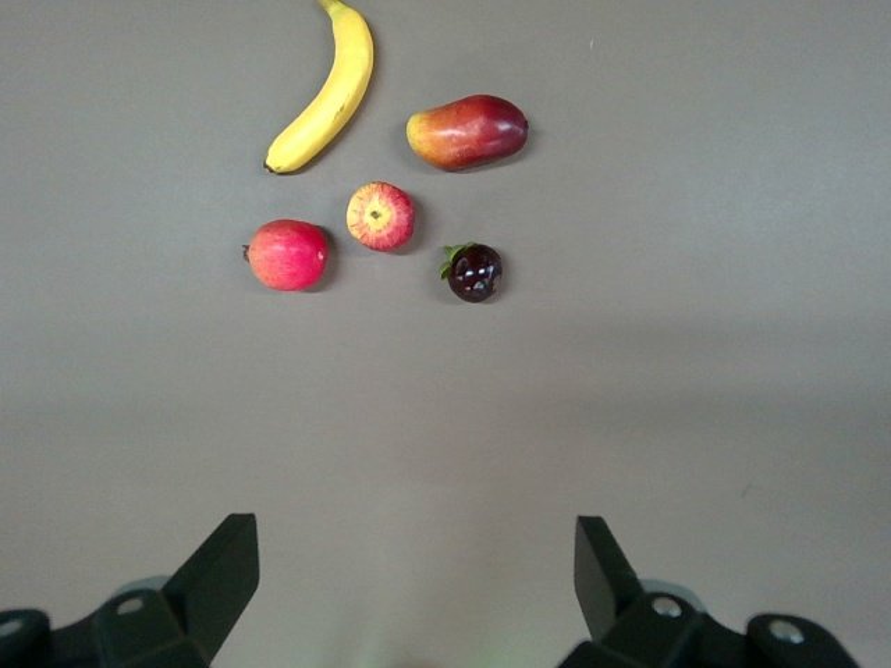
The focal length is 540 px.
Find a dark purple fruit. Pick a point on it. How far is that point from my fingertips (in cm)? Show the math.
Where the fingertips would meet: at (416, 543), depth ≈ 16.4 cm
Dark purple fruit: at (471, 270), depth ≈ 55.2 cm
Ahead = object depth − fingertip depth = 55.2 − 16.4 = 38.8 cm
Right of the fingertips ≈ 3.2 cm
Down from the fingertips ≈ -13.3 cm
Distance = √(ahead² + right² + down²) = √(38.8² + 3.2² + (-13.3)²) = 41.1 cm
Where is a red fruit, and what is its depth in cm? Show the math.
Location: (286, 253)
Edge pixels: (244, 254), (326, 254)
Span in the image = 326 − 244 = 82 px
Physical span ≈ 8.3 cm
Depth = focal length × physical span ÷ span in the image = 540 × 8.3 ÷ 82 = 54.7 cm
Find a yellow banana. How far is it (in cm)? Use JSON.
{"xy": [323, 118], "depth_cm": 55.2}
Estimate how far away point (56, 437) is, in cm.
66.0
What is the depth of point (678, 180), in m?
0.575
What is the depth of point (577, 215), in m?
0.586
